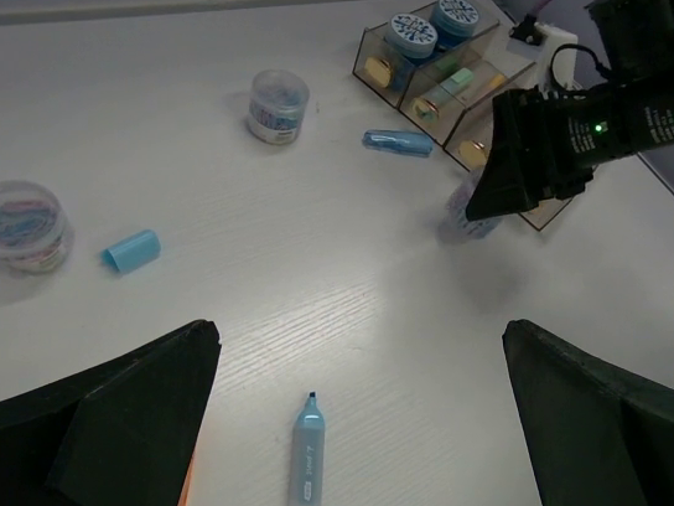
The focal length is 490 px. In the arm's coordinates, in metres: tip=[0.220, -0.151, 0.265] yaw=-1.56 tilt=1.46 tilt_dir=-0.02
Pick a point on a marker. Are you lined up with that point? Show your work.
Marker: at (306, 480)
Where the gripper would land, going straight down: (269, 478)
Error right in the image ~ 0.026 m
Error up in the image ~ -0.001 m
Image right, in the arm's axes = (cos(yaw), sin(yaw)) = (cos(-1.56), sin(-1.56)) = (0.011, -1.000)
Image up, in the arm's axes = (-sin(yaw), cos(yaw)) = (1.000, 0.011)
Move = error right * image right + error up * image up = 0.026 * (0.011, -1.000) + (-0.001) * (1.000, 0.011) = (-0.001, -0.026) m
New position = tip + move = (0.220, -0.151) + (-0.001, -0.026) = (0.219, -0.177) m
Distance to move = sqrt((-0.001)**2 + (-0.026)**2) = 0.026 m
Lined up (within 0.02 m)? 0.026 >= 0.02, so no
